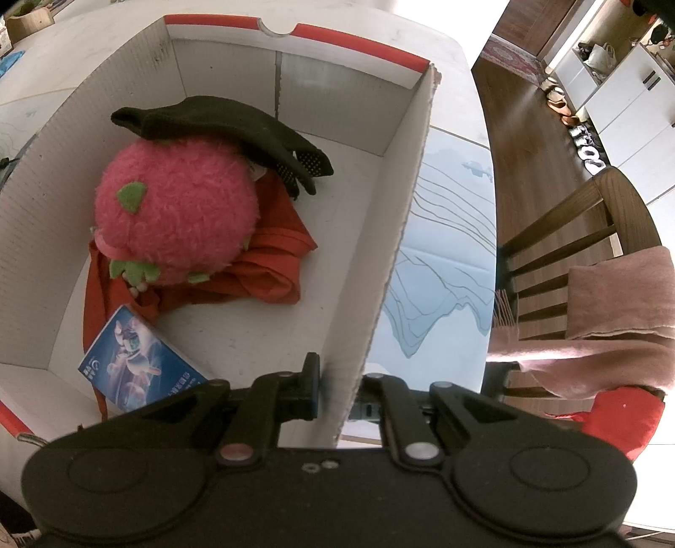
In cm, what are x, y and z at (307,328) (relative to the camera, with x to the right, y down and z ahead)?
(-1.5, 2.4, 21.3)

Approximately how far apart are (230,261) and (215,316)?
2.23 inches

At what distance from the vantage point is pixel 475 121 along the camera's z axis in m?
0.30

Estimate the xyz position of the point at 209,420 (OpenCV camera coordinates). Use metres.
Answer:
(-0.029, 0.032, 0.069)

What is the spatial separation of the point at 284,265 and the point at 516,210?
1.36 metres

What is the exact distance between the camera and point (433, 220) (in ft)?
0.85

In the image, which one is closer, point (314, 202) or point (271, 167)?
point (271, 167)

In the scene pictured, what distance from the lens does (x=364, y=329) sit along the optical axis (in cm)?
11.2

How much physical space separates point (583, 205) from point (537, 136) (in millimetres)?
1470

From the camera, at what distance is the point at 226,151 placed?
0.14 metres

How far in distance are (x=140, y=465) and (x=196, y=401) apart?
0.091ft

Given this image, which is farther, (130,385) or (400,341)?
(400,341)

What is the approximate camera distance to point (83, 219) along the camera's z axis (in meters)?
0.18

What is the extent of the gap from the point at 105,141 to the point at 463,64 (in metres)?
0.45

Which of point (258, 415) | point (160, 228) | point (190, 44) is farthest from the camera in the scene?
point (190, 44)

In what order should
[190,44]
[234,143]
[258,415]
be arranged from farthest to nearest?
[190,44] → [234,143] → [258,415]

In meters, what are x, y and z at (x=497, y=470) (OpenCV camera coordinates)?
(0.032, 0.034, 0.047)

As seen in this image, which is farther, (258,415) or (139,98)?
(139,98)

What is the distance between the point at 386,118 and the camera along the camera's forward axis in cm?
21.7

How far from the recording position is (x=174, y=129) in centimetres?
12.6

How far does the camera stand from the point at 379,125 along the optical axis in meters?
0.23

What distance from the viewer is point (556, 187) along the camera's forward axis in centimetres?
131.2

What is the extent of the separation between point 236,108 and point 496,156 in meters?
1.51
